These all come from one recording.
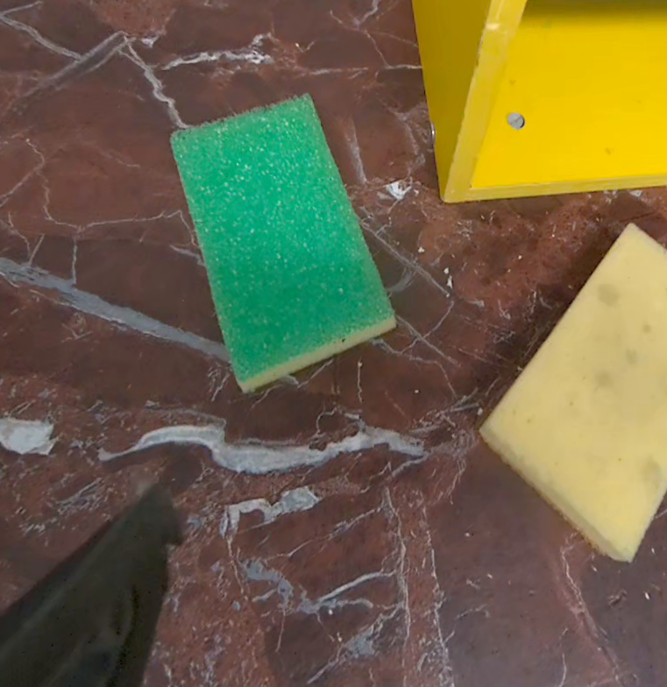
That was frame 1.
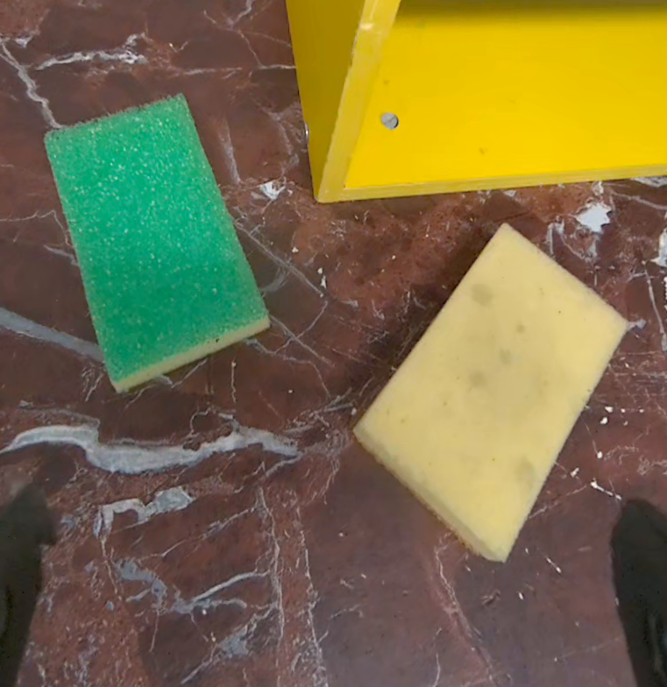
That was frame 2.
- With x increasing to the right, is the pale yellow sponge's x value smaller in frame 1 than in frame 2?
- No
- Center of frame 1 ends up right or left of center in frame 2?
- Left
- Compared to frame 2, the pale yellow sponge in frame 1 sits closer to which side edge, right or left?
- Right
